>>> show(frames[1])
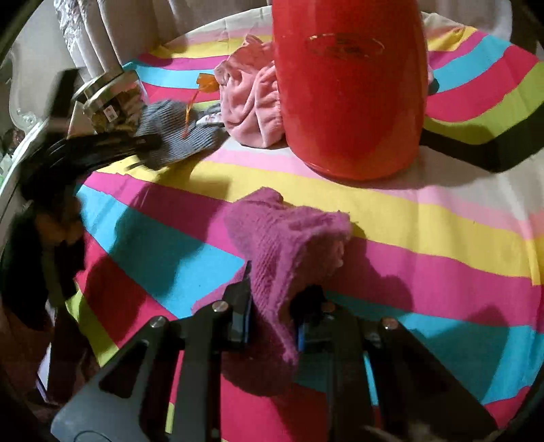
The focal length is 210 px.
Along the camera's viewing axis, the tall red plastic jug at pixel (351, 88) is 10 cm out.
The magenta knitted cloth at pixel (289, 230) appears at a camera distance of 9 cm.
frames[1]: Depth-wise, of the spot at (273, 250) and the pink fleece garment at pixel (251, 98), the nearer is the spot at (273, 250).
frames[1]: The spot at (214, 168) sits 22 cm from the camera.
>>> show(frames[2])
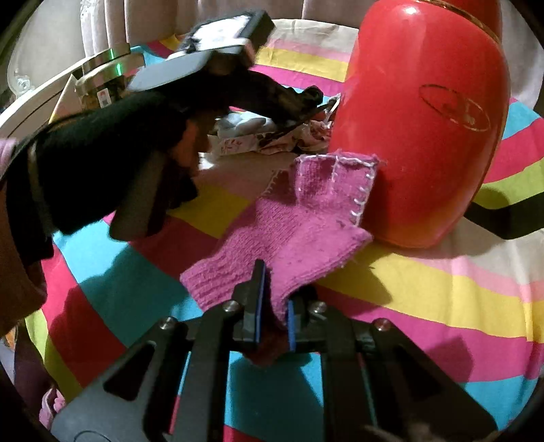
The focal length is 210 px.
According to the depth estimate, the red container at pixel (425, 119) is 8 cm from the camera.
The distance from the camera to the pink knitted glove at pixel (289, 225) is 14 cm.
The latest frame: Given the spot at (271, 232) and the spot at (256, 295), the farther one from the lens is the spot at (271, 232).
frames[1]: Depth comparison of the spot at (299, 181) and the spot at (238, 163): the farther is the spot at (238, 163).
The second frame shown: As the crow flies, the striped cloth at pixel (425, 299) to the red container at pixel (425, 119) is 13 cm.
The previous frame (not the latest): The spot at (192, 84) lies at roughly 42 cm from the camera.
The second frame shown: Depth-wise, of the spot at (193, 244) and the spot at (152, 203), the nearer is the spot at (152, 203).
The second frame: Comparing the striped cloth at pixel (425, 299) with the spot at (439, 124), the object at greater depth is the striped cloth at pixel (425, 299).
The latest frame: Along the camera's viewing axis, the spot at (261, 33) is 13 cm out.
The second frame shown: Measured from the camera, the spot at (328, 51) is 31 cm away.
